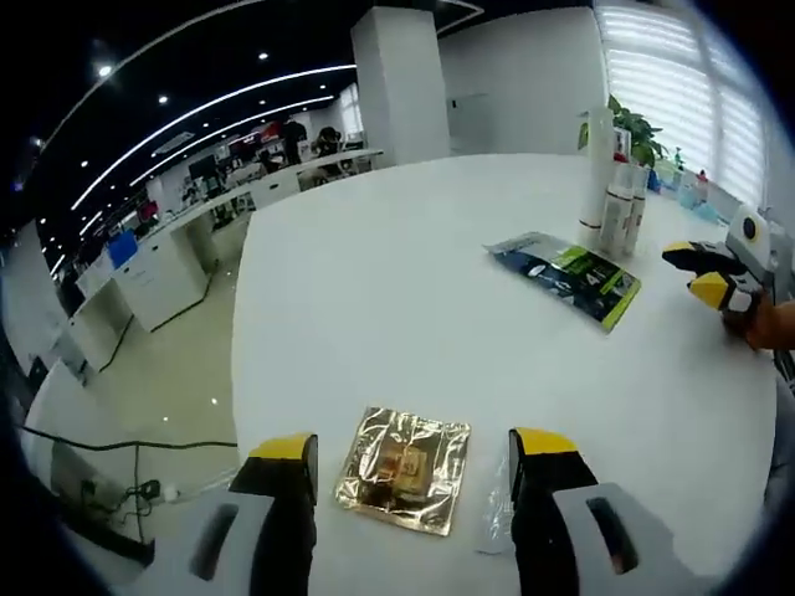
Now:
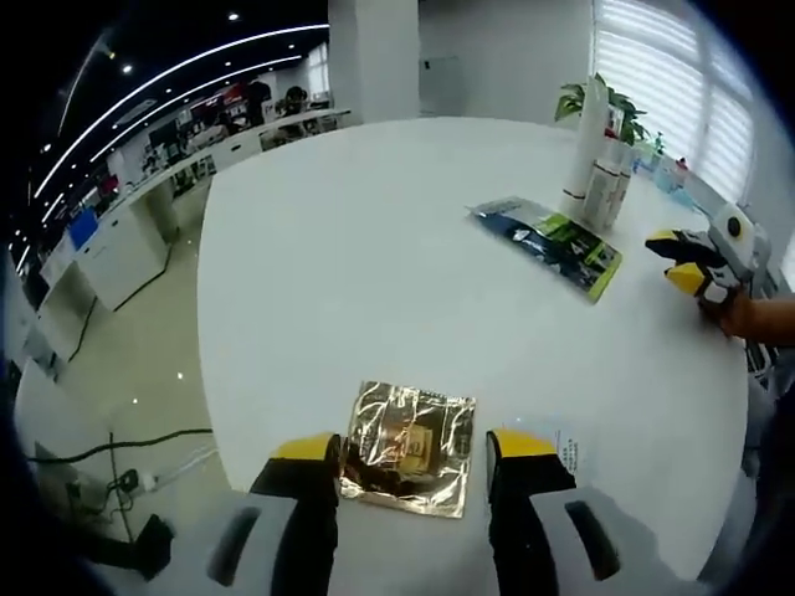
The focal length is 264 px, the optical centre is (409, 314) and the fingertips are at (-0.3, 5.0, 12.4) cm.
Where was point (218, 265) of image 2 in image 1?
[250, 297]
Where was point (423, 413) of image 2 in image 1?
[420, 437]
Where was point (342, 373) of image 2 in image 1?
[352, 395]
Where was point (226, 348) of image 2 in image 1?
[251, 370]
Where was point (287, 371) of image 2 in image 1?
[304, 394]
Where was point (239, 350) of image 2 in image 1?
[262, 373]
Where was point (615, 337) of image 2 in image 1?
[630, 365]
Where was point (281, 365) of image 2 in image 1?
[299, 388]
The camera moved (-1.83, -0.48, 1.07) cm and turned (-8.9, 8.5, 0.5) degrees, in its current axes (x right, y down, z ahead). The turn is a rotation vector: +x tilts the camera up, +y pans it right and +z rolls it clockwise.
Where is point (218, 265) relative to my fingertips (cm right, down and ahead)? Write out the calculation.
Match in image 1: (250, 297)
Lens distortion: too large to triangulate
Estimated depth ~ 21.3 cm
Right of the camera ~ -19.5 cm
Down from the camera ~ -5.1 cm
Offset = (right, down, depth) - fingertips = (-19.5, -5.1, 21.3) - (-0.3, 5.0, 12.4) = (-19.2, -10.1, 8.9) cm
Would the fingertips close on that exact spot? no
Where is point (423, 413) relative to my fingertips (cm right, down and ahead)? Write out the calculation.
Match in image 1: (420, 437)
Lens distortion: small
Corrected for the turn = (420, 437) rotated by (8.9, -8.5, -0.5) degrees = (382, 391)
Shift in x = 382 - 423 = -41 px
Pixels from centre = 382 - 409 = -27 px
Depth = (focal length * move right - pixels from centre * move ahead) / shift = (264 * (-1.83) - (-27) * 1.07) / (-41) = (-483.12 - (-28.89)) / (-41) = -454.23 / (-41) = 11.1 cm
Right of the camera ~ 0.6 cm
Down from the camera ~ 4.4 cm
Offset = (right, down, depth) - fingertips = (0.6, 4.4, 11.1) - (-0.3, 5.0, 12.4) = (0.9, -0.6, -1.3) cm
Would the fingertips close on that exact spot? yes
